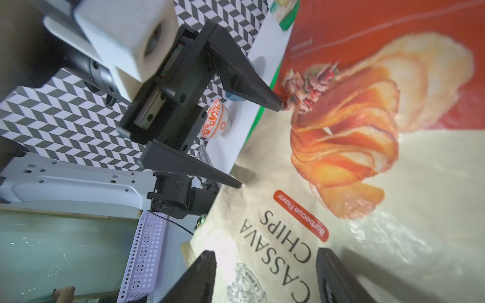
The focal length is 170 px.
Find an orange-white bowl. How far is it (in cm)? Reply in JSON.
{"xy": [215, 120], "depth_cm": 45.7}
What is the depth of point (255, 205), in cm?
13.9
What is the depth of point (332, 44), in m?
0.119
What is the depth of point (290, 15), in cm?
39.7
